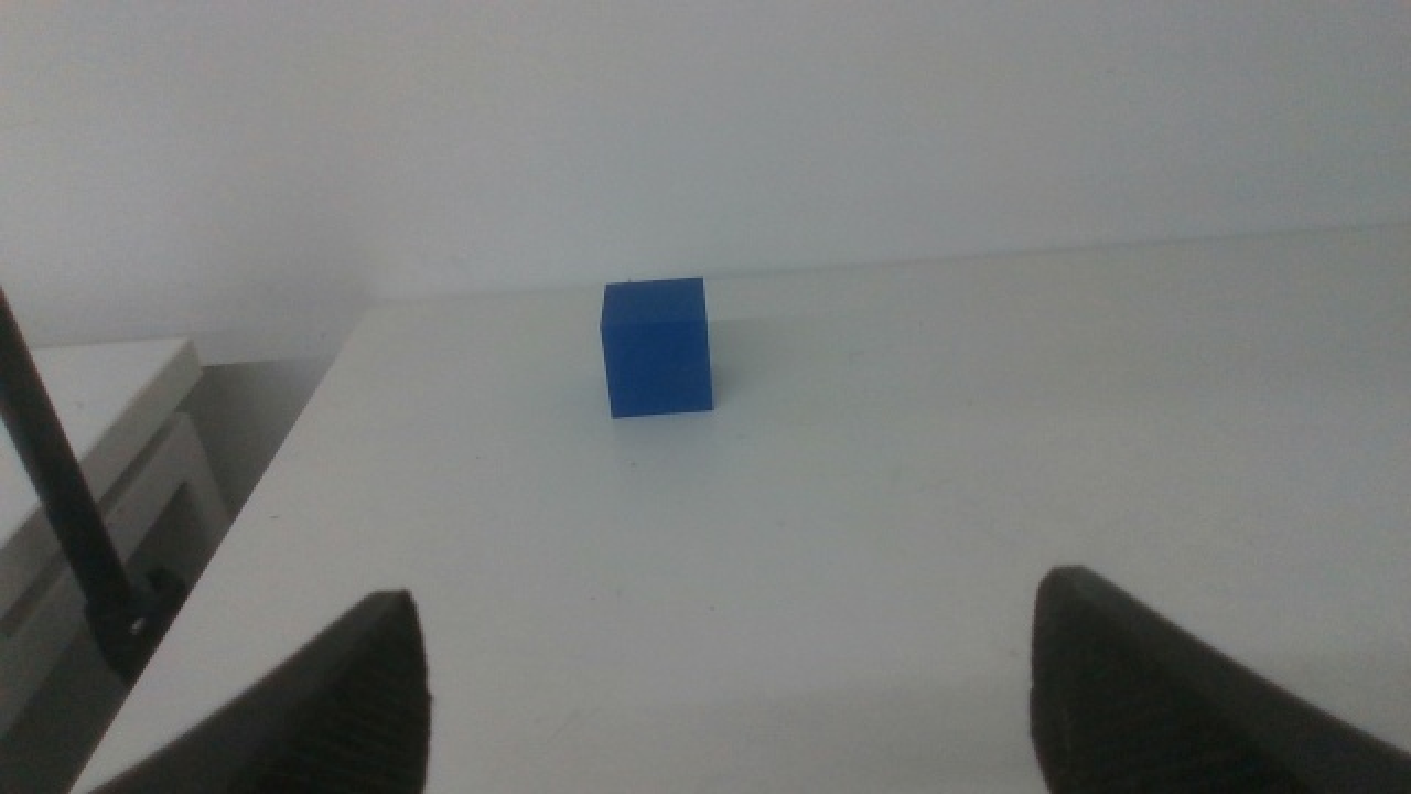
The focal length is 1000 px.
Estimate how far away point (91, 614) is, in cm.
45.1
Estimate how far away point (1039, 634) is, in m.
0.116
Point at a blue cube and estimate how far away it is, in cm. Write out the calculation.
Position in the image: (658, 349)
Opposite edges: (604, 351), (707, 343)
Apparent size = sqrt((707 - 604)^2 + (351 - 343)^2) = 103 px
Actual size: about 4.9 cm
Depth = focal length * actual size / apparent size = 1000 * 4.9 / 103 = 47.6 cm
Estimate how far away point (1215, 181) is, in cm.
61.7
